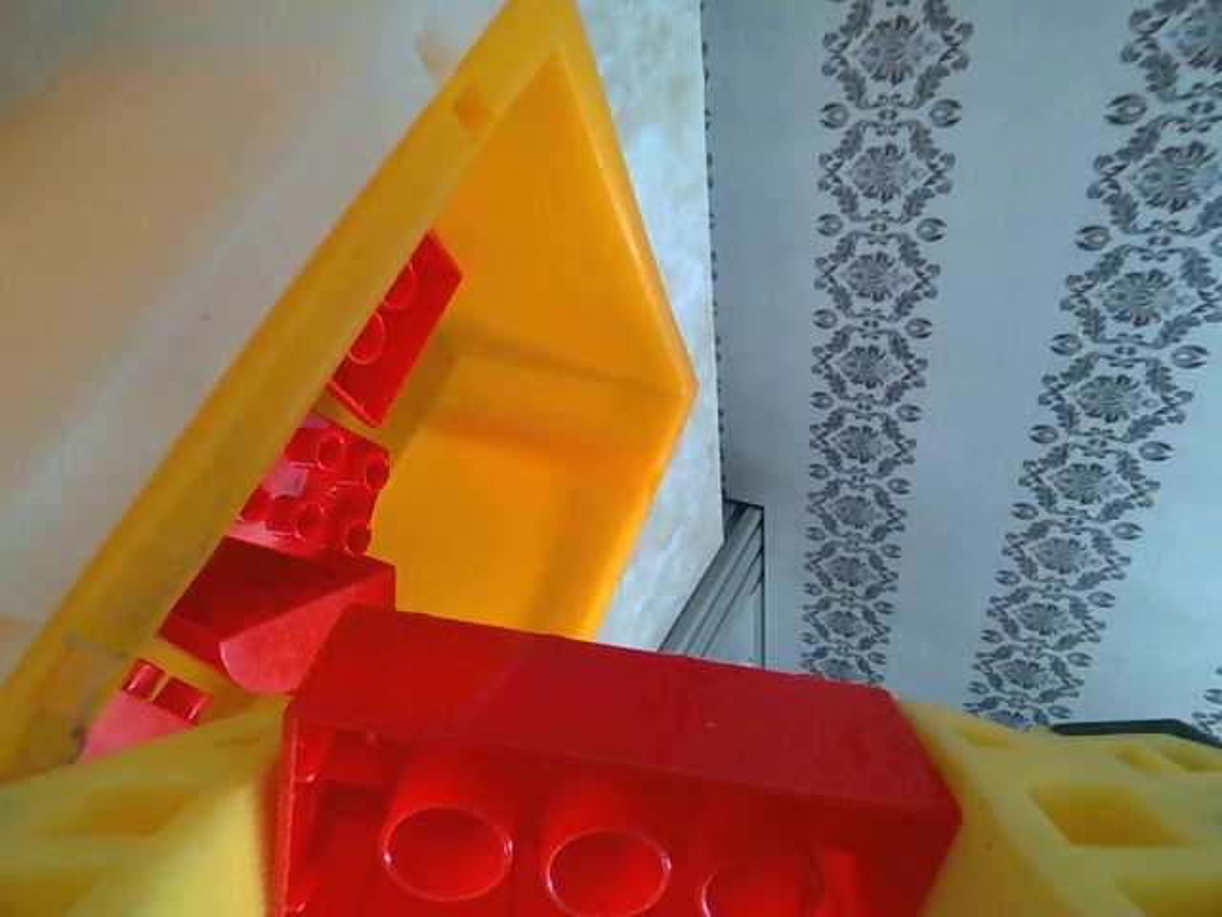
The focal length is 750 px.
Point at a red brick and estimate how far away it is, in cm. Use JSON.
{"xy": [611, 755], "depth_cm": 6.8}
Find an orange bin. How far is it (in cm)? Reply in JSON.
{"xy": [545, 505], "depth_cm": 20.3}
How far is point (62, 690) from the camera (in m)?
0.076
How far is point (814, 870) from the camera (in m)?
0.072
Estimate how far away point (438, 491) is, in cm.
21.6
